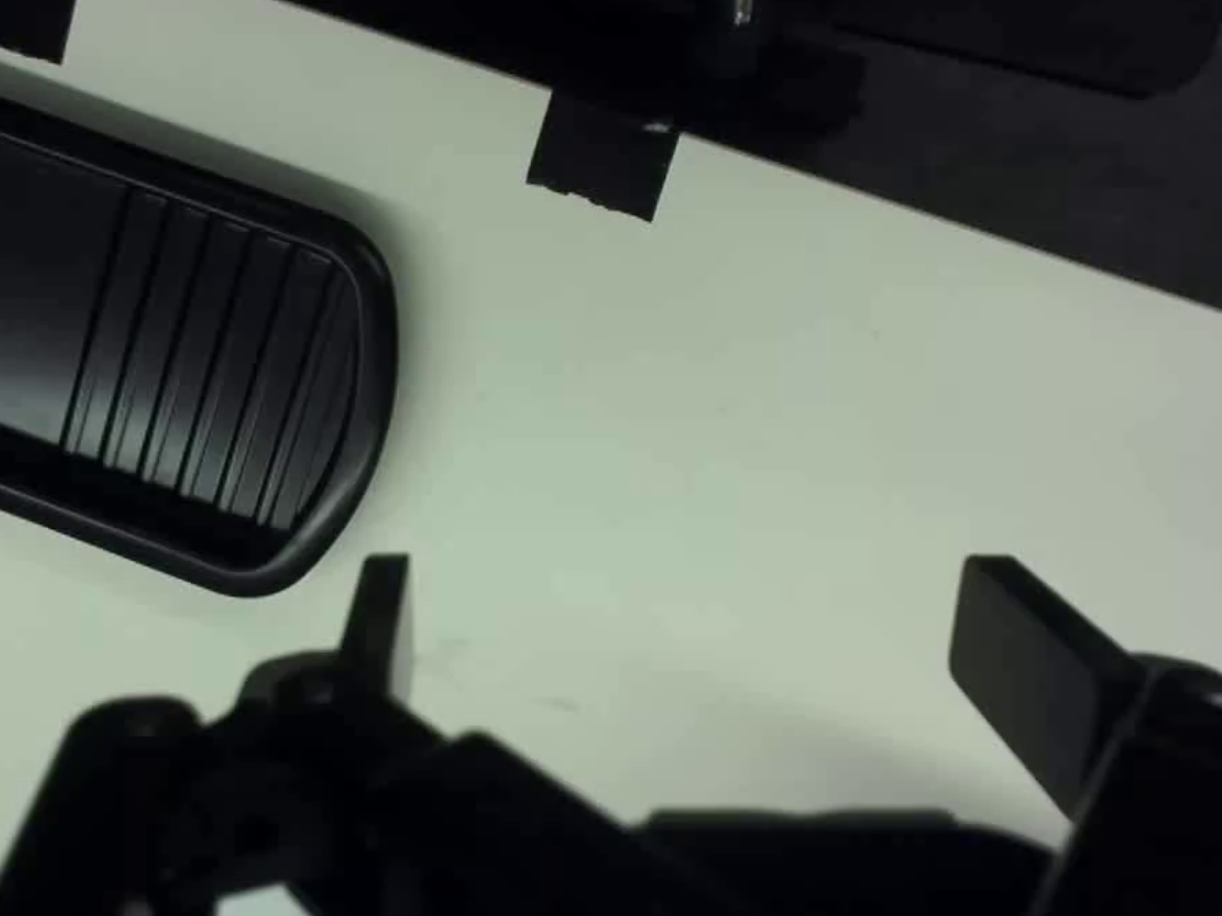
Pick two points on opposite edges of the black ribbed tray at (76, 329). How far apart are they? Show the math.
Real size ≈ 15.1 cm
Edges: (9, 509), (139, 150)
Apparent size = sqrt((139 - 9)^2 + (509 - 150)^2) = 382 px
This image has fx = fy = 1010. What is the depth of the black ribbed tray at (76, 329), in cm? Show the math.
Depth = focal length * real size / apparent size = 1010 * 15.1 / 382 = 39.9 cm
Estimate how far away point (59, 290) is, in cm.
41.1
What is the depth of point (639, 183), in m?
0.377
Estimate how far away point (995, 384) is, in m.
0.374
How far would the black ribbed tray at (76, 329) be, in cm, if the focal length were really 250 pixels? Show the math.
Depth = focal length * real size / apparent size = 250 * 15.1 / 382 = 9.9 cm
